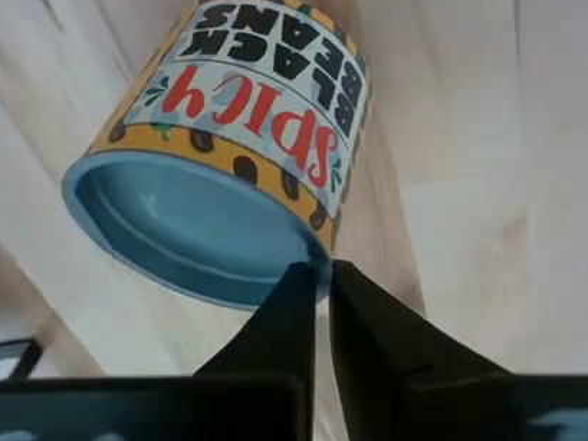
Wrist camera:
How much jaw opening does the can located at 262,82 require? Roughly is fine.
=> 6 centimeters
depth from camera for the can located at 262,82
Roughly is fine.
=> 10 centimeters
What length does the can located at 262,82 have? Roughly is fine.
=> 8 centimeters
